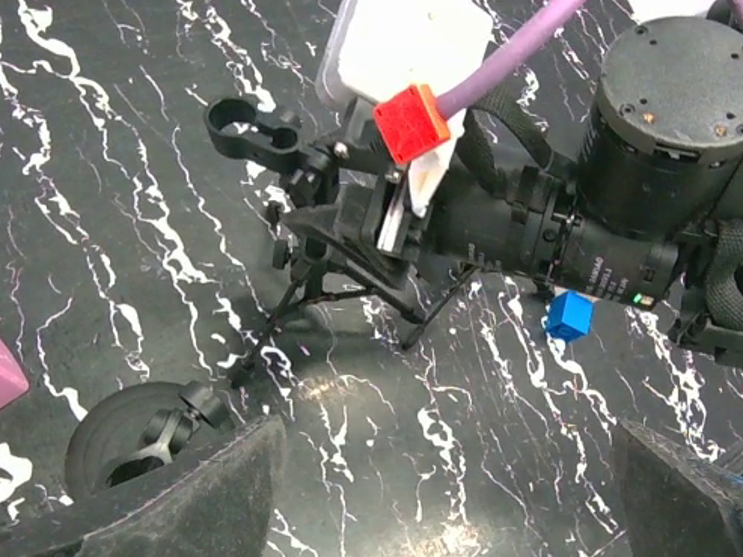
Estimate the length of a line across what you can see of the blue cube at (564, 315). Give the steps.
True span ≈ 4.4 cm
Edges: (547, 313), (591, 320)
Span in the image = √((591 - 547)² + (320 - 313)²) = 45 px
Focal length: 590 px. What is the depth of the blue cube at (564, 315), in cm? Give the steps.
Distance = focal length · true span / span in the image = 590 · 4.4 / 45 = 57.7 cm
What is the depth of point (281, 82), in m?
0.555
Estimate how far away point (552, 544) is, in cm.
55.8
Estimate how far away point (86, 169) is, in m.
0.460
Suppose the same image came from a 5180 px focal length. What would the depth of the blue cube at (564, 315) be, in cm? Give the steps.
Distance = focal length · true span / span in the image = 5180 · 4.4 / 45 = 506.5 cm
